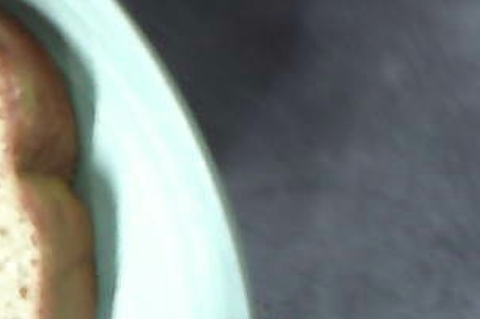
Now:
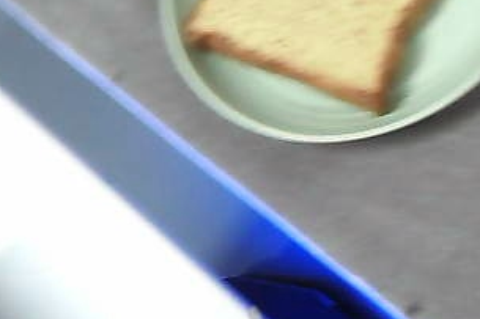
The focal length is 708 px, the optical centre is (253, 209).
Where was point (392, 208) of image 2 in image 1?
out of view
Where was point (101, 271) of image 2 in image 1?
out of view
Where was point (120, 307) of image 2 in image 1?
out of view
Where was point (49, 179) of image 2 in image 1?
out of view
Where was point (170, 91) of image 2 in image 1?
out of view
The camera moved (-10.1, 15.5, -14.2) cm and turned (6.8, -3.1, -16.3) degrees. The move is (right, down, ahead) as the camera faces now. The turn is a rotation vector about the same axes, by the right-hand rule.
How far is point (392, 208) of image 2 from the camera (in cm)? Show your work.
Same point in image 1: out of view, so can't triangulate
Estimated depth ≈ 34.1 cm
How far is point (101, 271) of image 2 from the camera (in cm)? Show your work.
Same point in image 1: out of view, so can't triangulate
Estimated depth ≈ 39.2 cm
